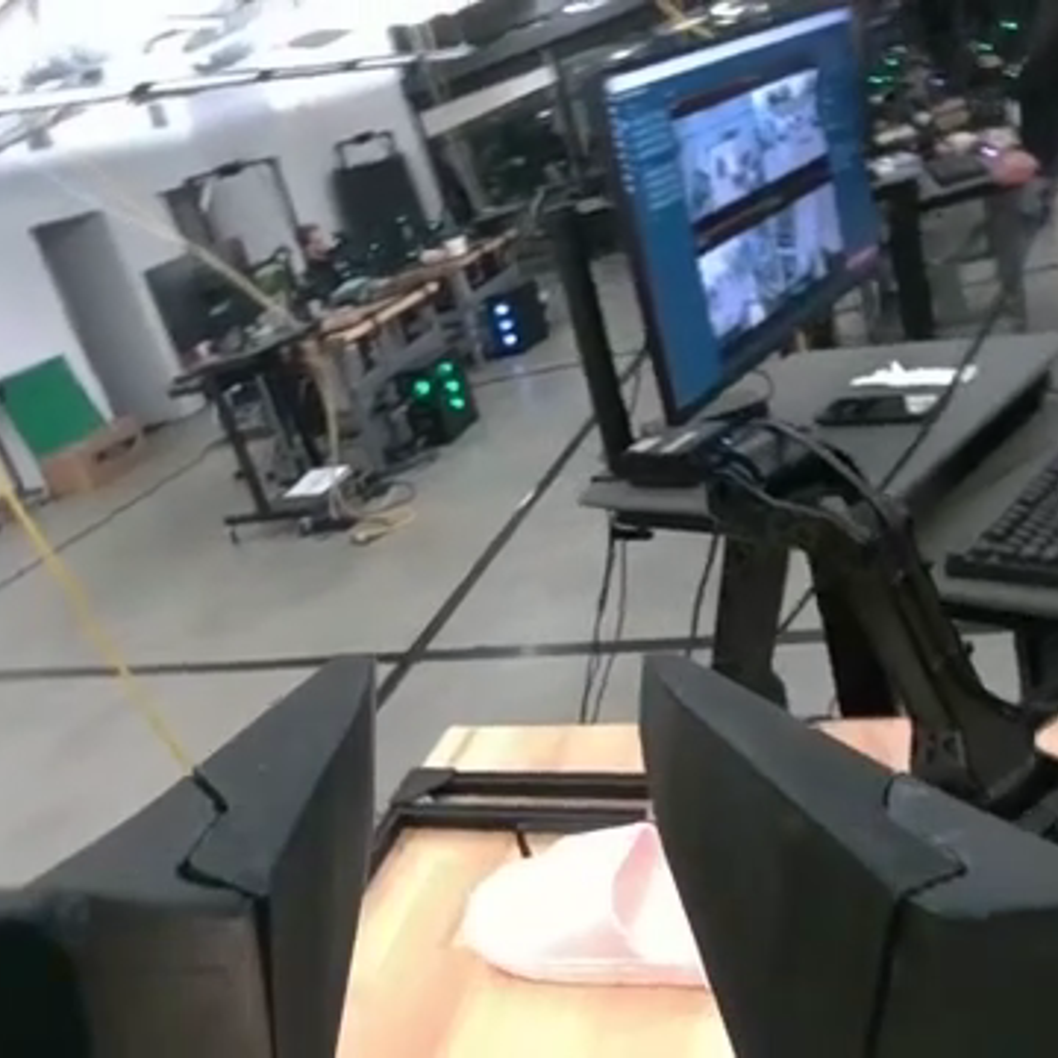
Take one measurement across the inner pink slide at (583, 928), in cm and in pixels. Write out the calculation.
True span ≈ 8.9 cm
Edges: (583, 836), (583, 983)
Span in pixels = 983 - 836 = 147 px
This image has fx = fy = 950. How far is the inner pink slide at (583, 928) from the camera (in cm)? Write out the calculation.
Distance = focal length * true span / span in pixels = 950 * 8.9 / 147 = 57.5 cm
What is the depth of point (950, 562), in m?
1.02
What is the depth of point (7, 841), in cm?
299.0
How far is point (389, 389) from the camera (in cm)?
505.8
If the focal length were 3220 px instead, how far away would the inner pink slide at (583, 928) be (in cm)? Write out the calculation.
Distance = focal length * true span / span in pixels = 3220 * 8.9 / 147 = 195.0 cm
